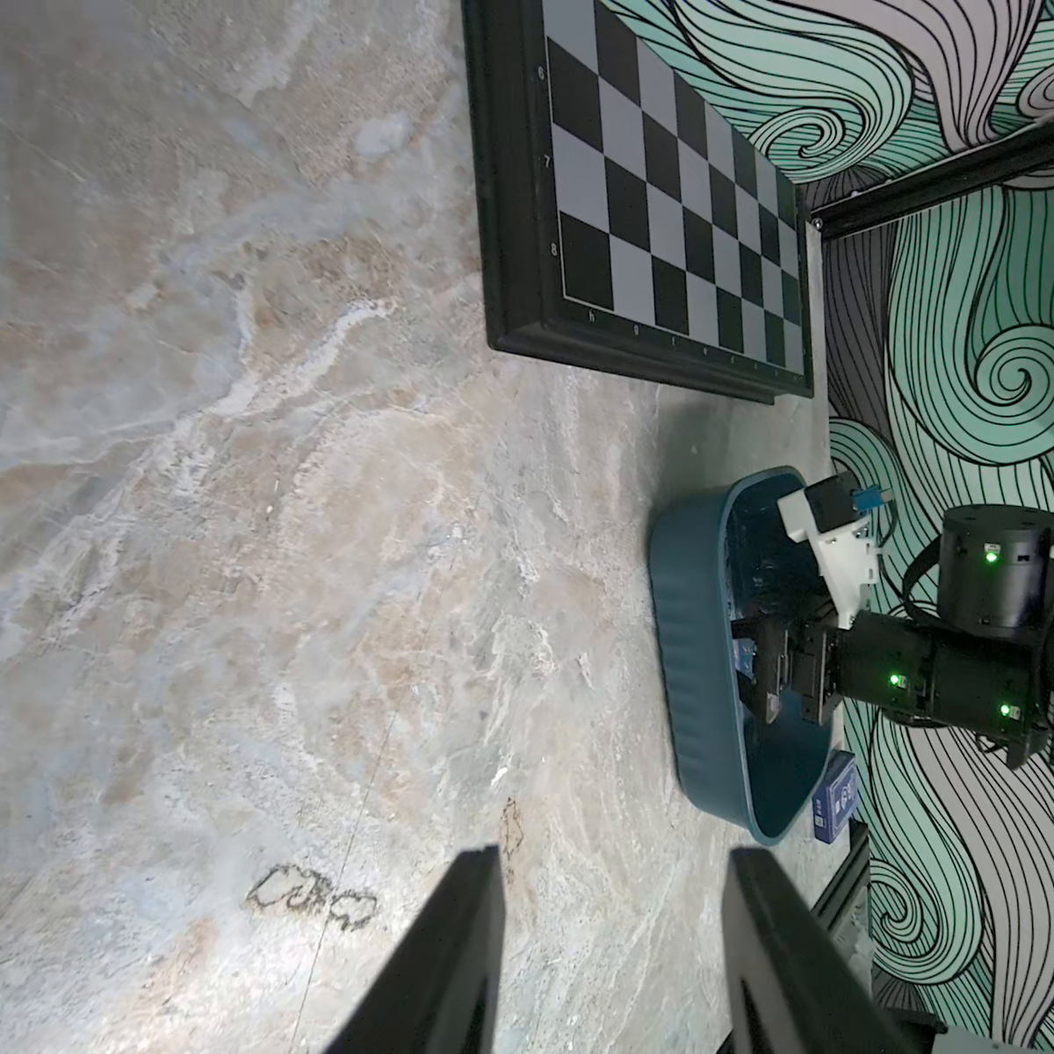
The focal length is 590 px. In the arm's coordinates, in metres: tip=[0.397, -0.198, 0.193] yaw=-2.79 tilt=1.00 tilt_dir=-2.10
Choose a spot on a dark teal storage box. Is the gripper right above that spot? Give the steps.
Dark teal storage box: at (745, 551)
Spot straight below the gripper: (221, 723)
Error right in the image: about 0.392 m
Error up in the image: about 0.080 m
Image right, in the arm's axes = (cos(yaw), sin(yaw)) = (cos(-2.79), sin(-2.79)) = (-0.939, -0.344)
Image up, in the arm's axes = (-sin(yaw), cos(yaw)) = (0.344, -0.939)
Move = error right * image right + error up * image up = 0.392 * (-0.939, -0.344) + 0.080 * (0.344, -0.939) = (-0.341, -0.210) m
New position = tip + move = (0.397, -0.198) + (-0.341, -0.210) = (0.056, -0.408) m
Length of the move = sqrt((-0.341)^2 + (-0.210)^2) = 0.400 m
Lined up (within 0.02 m)? 0.400 >= 0.02, so no
